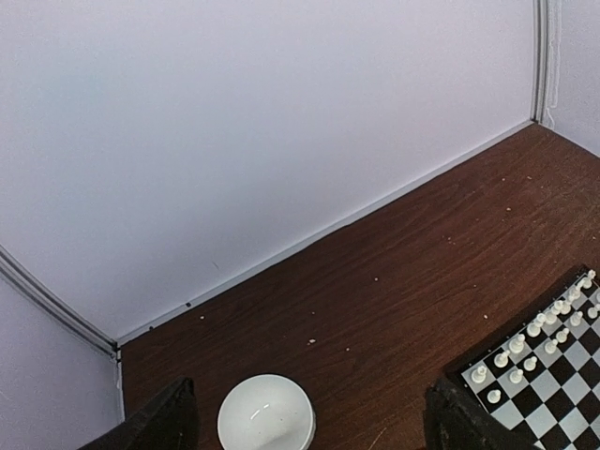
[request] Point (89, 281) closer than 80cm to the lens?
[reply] yes
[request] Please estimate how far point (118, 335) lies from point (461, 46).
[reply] 90.4cm
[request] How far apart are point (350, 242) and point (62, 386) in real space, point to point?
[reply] 56.8cm
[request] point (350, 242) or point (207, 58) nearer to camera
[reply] point (207, 58)
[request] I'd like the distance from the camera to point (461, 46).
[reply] 48.8cm
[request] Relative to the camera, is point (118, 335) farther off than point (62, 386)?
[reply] yes
